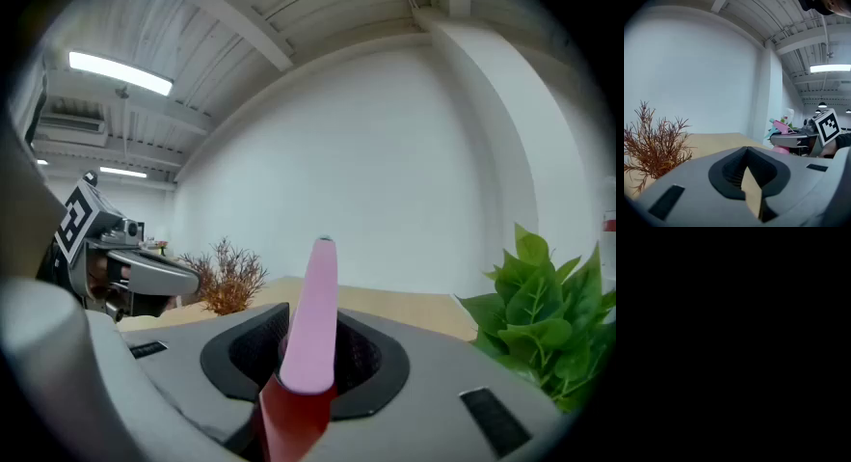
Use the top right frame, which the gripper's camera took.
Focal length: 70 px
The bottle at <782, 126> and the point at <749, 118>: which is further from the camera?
point at <749, 118>
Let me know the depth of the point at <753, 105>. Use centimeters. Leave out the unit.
107.4
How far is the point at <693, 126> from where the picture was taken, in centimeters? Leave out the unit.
65.8
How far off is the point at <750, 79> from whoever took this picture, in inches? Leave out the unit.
39.3
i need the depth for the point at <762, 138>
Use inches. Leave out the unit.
38.3
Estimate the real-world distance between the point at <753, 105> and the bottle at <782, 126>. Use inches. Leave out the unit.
37.1
